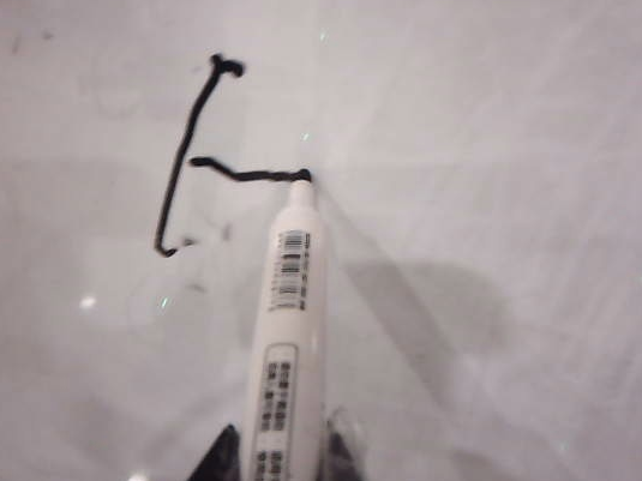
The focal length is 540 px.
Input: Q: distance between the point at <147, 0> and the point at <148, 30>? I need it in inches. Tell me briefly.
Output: Roughly 0.3 inches in a straight line.
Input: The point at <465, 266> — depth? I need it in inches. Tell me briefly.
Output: I'd say 6.0 inches.
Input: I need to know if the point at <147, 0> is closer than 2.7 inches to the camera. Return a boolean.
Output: false
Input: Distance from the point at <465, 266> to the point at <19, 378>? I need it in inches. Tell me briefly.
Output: Looks like 7.1 inches.
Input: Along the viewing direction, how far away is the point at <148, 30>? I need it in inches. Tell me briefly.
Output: About 6.1 inches.
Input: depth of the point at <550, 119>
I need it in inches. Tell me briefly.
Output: Roughly 5.3 inches from the viewpoint.
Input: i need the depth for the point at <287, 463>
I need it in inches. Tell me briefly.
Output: It's about 3.4 inches away.
